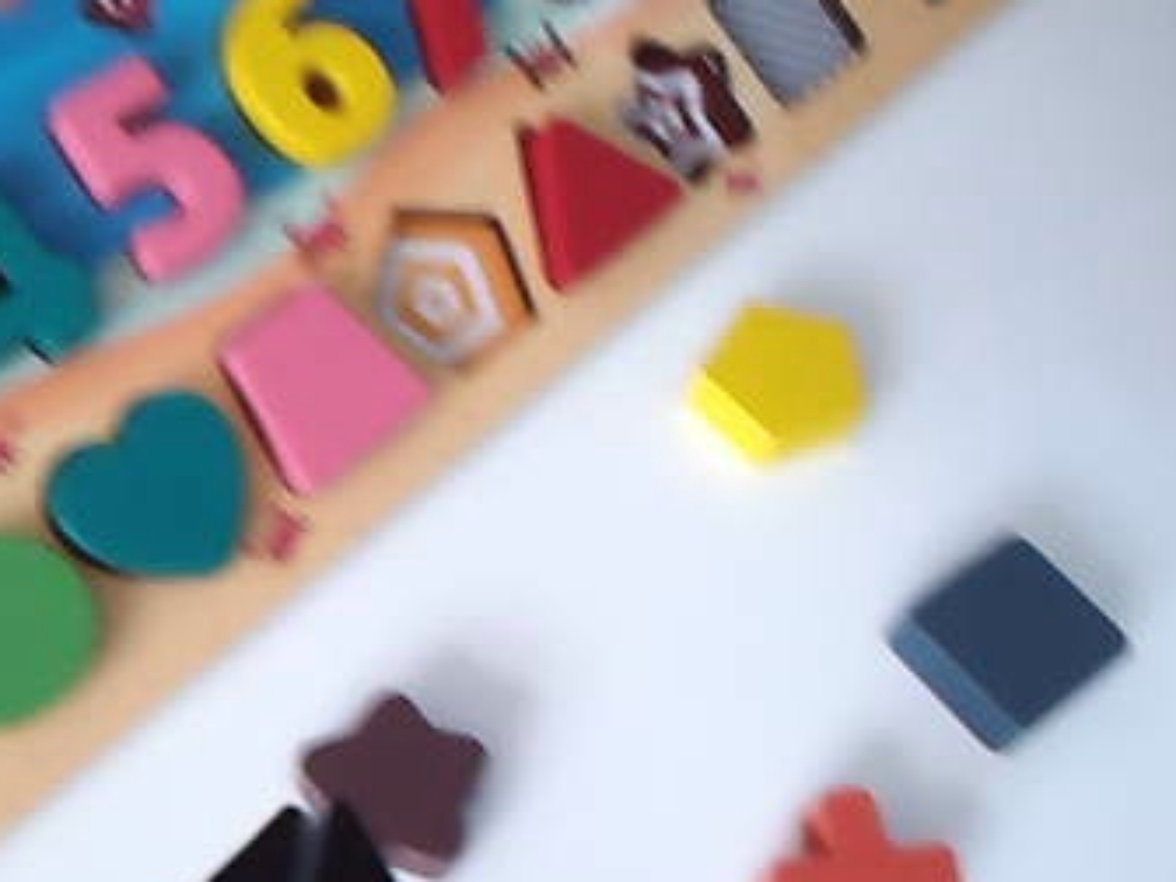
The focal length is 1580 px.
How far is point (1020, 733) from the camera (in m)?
0.296
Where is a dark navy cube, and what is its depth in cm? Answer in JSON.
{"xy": [1006, 638], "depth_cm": 30.3}
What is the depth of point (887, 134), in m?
0.380
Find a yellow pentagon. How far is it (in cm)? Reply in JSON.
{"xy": [778, 386], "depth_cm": 32.4}
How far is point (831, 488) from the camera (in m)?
0.332
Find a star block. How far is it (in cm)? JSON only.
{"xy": [397, 771], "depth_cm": 28.8}
